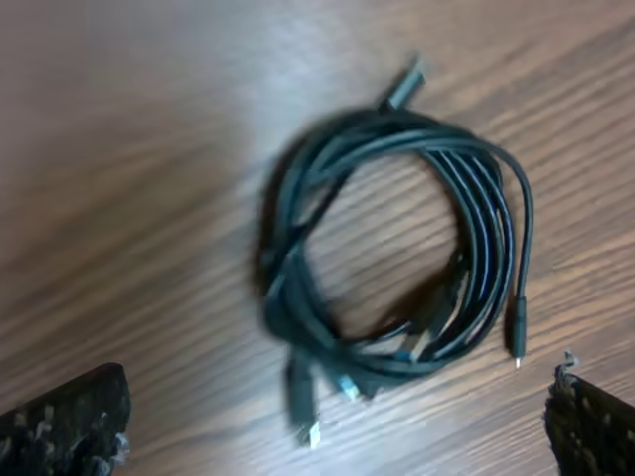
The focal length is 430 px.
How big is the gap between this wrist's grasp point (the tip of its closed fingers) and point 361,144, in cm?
11.1

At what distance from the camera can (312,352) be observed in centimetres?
19.5

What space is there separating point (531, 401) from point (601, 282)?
8.2cm

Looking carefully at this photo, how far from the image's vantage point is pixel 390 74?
194 mm

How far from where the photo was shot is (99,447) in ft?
0.29

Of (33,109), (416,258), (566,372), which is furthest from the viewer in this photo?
(566,372)

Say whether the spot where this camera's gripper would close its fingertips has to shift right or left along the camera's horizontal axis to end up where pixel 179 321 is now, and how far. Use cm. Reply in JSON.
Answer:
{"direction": "left", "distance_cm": 6.7}

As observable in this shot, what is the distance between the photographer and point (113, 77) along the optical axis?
17.3 cm

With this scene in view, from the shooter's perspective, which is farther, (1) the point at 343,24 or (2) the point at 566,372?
(2) the point at 566,372

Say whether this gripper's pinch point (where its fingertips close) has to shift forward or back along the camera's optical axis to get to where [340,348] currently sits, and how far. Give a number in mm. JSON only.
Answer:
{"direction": "forward", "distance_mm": 101}

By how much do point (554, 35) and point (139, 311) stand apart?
0.778 feet

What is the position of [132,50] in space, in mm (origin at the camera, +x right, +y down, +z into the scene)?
(-72, -74, 173)

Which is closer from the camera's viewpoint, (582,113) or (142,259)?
(142,259)

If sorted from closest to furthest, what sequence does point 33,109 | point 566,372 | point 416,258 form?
point 33,109 < point 416,258 < point 566,372

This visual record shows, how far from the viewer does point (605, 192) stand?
22.9cm

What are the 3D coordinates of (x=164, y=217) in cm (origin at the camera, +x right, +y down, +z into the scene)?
(-6.5, -0.9, 18.8)

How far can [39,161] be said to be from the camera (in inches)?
6.88

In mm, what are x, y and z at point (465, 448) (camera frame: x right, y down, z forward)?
(87, 124, 246)

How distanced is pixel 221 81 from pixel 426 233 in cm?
11.8

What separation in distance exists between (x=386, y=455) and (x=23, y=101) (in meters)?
0.24

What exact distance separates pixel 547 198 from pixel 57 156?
231 millimetres

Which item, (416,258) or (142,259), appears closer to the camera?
(142,259)

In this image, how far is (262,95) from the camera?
18.5 centimetres

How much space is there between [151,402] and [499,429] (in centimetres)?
19.4

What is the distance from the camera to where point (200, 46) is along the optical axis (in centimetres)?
17.7

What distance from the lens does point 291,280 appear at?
0.18 meters

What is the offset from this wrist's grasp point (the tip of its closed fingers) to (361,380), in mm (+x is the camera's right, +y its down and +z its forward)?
(17, 34, 109)
